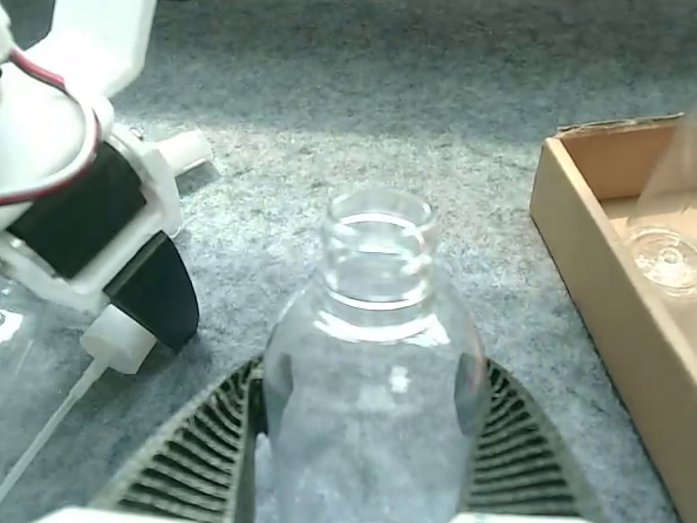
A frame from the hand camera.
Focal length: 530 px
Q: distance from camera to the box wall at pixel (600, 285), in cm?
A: Around 18.8 cm.
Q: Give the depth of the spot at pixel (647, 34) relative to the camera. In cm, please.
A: Around 33.2 cm.
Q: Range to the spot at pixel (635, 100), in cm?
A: Around 29.3 cm.
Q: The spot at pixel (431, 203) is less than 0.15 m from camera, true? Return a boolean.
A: False
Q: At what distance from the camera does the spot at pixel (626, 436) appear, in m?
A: Around 0.177 m.
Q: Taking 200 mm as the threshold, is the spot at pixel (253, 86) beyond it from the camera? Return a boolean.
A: True
